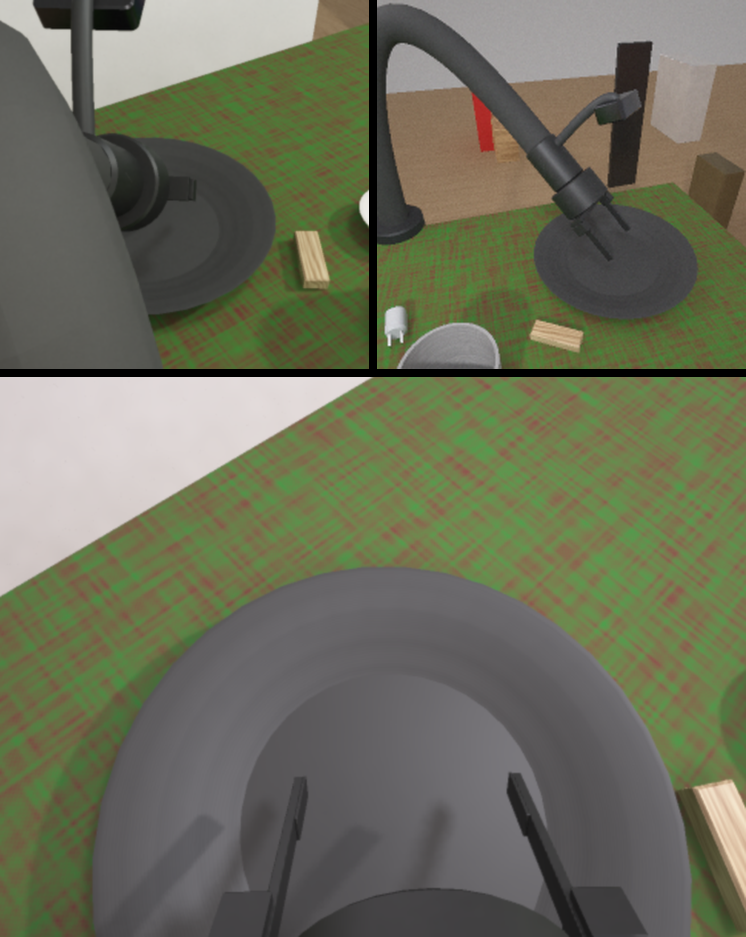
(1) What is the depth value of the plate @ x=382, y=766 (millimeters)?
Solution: 210
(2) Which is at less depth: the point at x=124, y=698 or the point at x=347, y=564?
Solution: point at x=124, y=698
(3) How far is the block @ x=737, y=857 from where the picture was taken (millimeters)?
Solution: 199
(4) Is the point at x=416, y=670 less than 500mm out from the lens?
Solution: Yes
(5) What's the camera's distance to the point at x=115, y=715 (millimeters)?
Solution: 214
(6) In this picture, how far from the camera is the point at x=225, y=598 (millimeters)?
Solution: 242
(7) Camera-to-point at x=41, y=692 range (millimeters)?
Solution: 215
